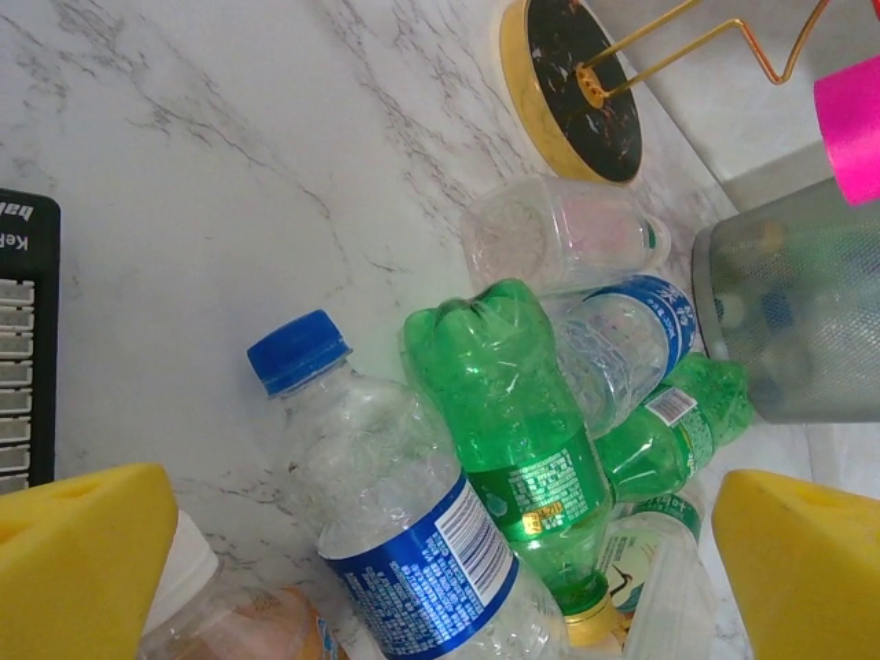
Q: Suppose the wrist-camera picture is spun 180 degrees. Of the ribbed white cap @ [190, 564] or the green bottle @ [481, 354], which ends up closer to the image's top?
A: the ribbed white cap
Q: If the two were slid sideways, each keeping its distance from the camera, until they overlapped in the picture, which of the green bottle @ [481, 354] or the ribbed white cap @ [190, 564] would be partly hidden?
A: the green bottle
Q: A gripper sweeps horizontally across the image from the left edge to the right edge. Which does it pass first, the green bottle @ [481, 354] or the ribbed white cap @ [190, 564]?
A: the ribbed white cap
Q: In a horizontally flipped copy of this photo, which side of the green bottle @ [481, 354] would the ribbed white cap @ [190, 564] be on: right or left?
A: right
